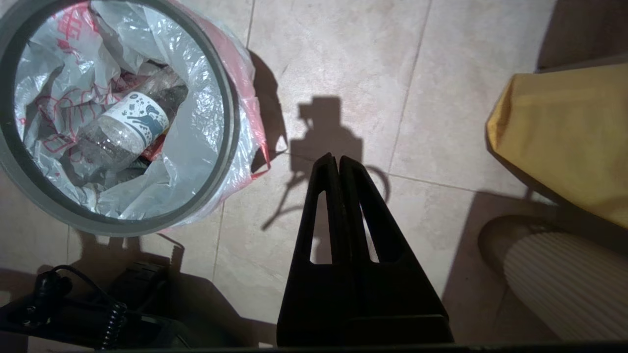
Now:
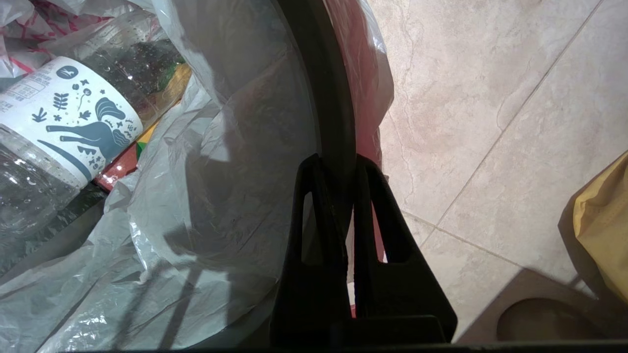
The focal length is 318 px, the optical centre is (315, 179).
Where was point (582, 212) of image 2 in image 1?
[494, 132]
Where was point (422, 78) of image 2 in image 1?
[336, 72]
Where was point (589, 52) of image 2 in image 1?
[442, 23]
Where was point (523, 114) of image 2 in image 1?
[416, 75]
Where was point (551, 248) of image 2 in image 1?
[491, 169]
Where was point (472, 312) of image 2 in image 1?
[451, 241]
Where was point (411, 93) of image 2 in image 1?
[332, 84]
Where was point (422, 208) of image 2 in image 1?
[372, 162]
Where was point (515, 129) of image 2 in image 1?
[416, 87]
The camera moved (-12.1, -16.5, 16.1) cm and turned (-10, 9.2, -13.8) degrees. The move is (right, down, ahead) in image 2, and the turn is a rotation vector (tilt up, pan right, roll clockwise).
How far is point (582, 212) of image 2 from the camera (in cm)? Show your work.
Same point in image 1: (494, 132)
Lens distortion: small
With the camera's turn undone = (494, 132) rotated by (10, -9.2, 13.8) degrees = (448, 116)
Parallax in x = 448 - 582 = -134 px
Pixels from centre = 448 - 315 = 133 px
Depth = (focal length * move right - pixels from centre * move ahead) / parallax = (318 * (-12.1) - 133 * 16.1) / (-134) = (-3847.8 - 2141.3) / (-134) = -5989.1 / (-134) = 44.7 cm
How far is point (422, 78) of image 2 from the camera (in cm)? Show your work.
Same point in image 1: (336, 72)
Lens distortion: small
With the camera's turn undone = (336, 72) rotated by (10, -9.2, 13.8) degrees = (319, 9)
Parallax in x = 319 - 422 = -103 px
Pixels from centre = 319 - 315 = 4 px
Depth = (focal length * move right - pixels from centre * move ahead) / parallax = (318 * (-12.1) - 4 * 16.1) / (-103) = (-3847.8 - 64.4) / (-103) = -3912.2 / (-103) = 38.0 cm
